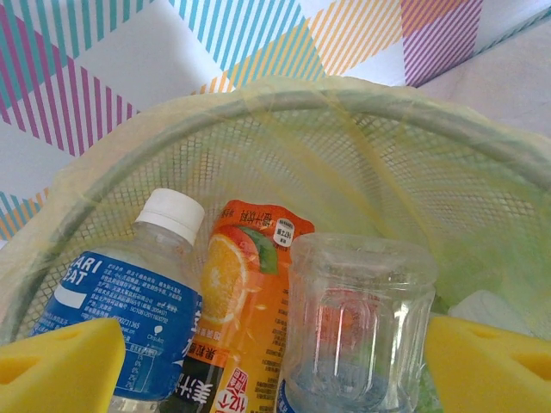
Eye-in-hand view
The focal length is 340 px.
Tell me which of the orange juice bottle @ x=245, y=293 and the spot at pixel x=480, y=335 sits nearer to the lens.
spot at pixel x=480, y=335
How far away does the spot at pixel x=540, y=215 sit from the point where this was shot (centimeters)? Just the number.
10.2
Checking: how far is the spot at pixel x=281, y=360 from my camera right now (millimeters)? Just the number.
171
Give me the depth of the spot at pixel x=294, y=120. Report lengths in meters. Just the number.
0.145
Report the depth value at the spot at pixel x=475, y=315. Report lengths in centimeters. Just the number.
16.4
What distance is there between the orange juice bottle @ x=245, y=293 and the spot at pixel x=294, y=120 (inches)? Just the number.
3.4
